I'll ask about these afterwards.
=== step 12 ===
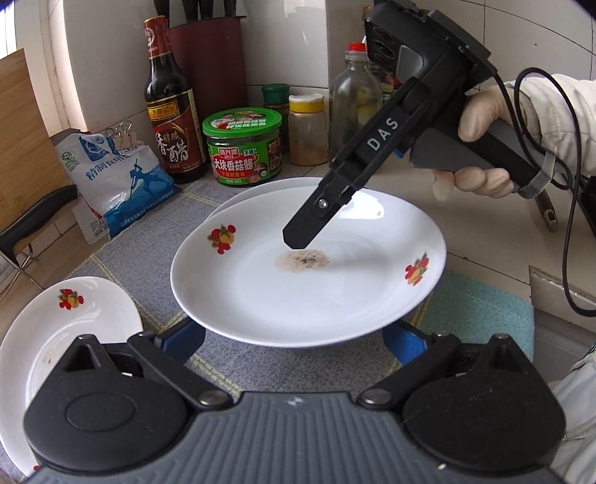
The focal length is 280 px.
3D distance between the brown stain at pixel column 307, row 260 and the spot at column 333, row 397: 4.9 inches
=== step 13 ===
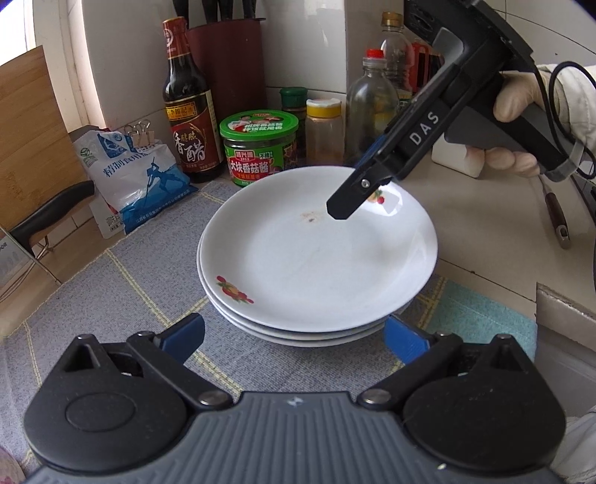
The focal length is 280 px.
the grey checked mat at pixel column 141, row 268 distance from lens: 10.1 inches
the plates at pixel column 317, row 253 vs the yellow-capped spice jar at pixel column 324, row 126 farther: The yellow-capped spice jar
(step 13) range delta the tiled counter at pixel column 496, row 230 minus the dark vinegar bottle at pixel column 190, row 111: -1.7 inches
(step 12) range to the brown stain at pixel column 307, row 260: 7.2 inches
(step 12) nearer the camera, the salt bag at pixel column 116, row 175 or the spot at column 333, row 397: The spot at column 333, row 397
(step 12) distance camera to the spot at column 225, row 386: 6.6 inches
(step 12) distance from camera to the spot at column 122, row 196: 11.1 inches
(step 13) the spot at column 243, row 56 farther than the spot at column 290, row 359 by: 5.8 inches
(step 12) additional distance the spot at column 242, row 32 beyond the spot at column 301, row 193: 4.6 inches
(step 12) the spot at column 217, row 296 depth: 5.9 inches
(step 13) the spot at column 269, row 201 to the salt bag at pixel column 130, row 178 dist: 7.3 inches
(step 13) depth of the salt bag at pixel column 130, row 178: 11.5 inches
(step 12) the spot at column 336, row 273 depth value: 6.8 inches
